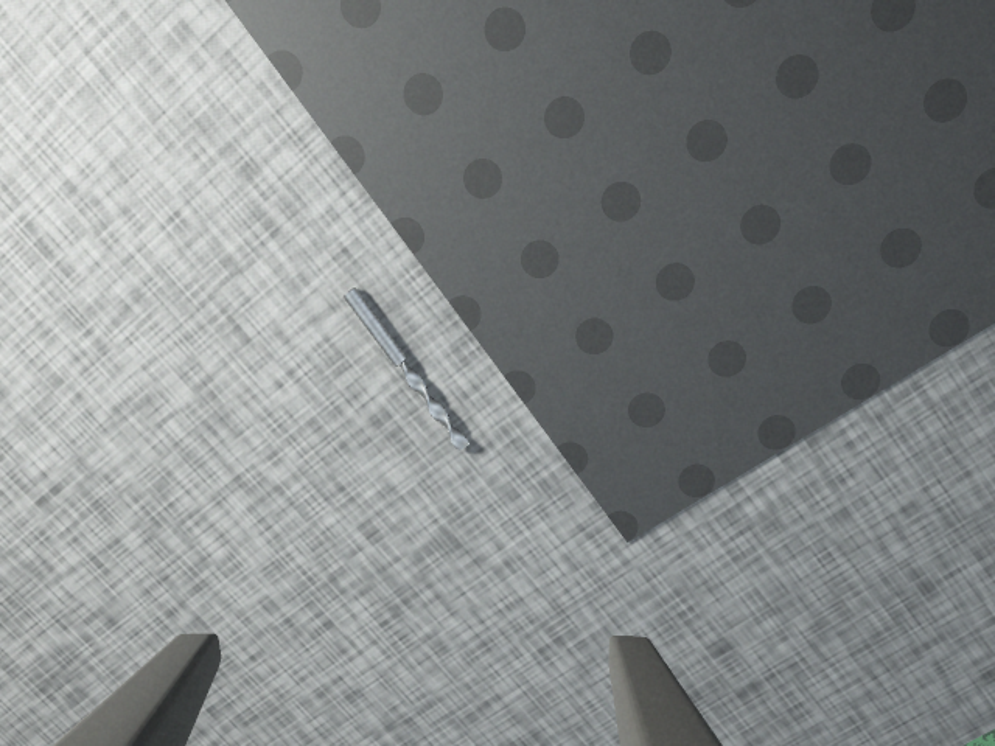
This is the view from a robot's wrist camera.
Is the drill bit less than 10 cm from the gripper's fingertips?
no
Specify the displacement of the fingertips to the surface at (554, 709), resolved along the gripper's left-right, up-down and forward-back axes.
It's 3.5 cm right, 14.0 cm down and 13.4 cm forward.
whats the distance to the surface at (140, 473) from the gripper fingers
approx 19.8 cm
